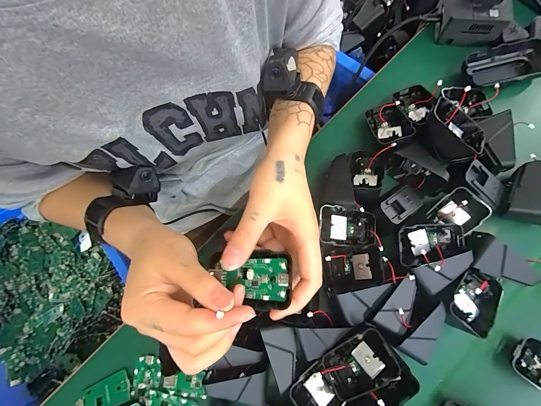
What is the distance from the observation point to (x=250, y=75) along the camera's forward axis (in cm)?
25.0

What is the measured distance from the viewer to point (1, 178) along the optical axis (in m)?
0.250

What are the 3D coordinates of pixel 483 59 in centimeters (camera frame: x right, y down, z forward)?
(29.5, -19.8, 36.7)

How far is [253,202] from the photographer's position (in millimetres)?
221

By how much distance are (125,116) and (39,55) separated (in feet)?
0.231

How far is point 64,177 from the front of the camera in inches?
12.25

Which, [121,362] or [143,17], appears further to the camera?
[121,362]

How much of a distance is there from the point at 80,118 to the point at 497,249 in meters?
0.408

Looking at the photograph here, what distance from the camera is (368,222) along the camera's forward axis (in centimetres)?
32.6

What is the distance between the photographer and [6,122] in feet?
0.638

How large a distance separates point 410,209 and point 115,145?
314 mm

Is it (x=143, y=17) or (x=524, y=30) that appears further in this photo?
(x=524, y=30)

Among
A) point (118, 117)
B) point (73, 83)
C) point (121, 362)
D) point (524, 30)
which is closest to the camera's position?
point (73, 83)

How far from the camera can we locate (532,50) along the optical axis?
13.87 inches

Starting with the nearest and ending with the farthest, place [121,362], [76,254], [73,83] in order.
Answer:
[73,83]
[121,362]
[76,254]

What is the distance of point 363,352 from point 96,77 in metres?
0.329

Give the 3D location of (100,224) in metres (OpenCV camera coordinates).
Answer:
(-0.172, 0.022, 0.281)

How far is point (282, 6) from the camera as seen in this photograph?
244 mm

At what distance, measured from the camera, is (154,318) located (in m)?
0.186

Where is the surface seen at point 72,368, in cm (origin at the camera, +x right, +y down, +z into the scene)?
(-43.5, 36.5, 60.9)

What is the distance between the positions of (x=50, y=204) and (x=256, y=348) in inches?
11.47

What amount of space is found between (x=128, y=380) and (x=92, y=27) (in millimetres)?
348

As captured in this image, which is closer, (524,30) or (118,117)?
(118,117)
